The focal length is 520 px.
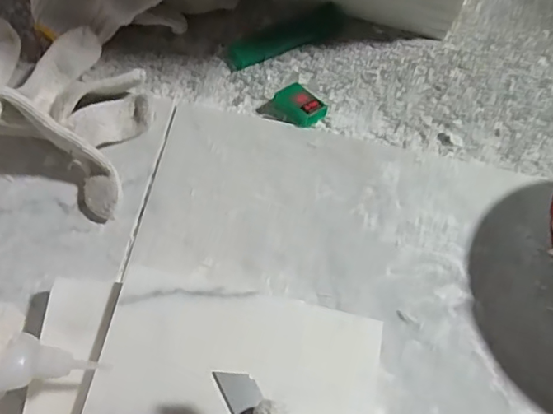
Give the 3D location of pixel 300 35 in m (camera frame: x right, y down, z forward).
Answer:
(0.019, -0.144, 0.443)

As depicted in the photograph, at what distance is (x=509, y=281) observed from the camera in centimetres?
36.2

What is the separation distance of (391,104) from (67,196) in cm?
25.9

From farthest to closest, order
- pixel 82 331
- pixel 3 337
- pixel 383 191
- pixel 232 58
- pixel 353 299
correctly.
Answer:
pixel 232 58, pixel 383 191, pixel 353 299, pixel 82 331, pixel 3 337

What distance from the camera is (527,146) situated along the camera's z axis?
16.69 inches

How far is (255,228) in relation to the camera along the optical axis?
0.356 m

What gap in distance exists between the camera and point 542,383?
0.340m

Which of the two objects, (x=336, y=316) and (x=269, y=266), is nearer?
(x=336, y=316)

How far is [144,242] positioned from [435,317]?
0.643 ft

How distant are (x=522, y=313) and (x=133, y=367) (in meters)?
0.249

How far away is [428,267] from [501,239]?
59 millimetres

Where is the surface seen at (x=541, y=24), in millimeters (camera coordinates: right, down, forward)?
(231, -161, 484)

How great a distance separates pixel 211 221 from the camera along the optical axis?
355mm

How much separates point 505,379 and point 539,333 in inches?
1.57

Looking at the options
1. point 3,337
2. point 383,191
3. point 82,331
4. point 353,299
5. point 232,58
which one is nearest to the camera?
point 3,337

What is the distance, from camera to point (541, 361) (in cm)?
34.5

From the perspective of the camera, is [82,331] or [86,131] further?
[86,131]

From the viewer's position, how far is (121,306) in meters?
0.293

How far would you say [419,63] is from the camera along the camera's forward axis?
1.471 feet

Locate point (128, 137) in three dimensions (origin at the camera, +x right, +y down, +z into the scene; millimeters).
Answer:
(-107, -51, 369)

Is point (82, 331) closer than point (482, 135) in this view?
Yes

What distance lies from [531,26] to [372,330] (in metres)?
0.334

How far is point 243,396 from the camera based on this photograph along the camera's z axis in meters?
0.252
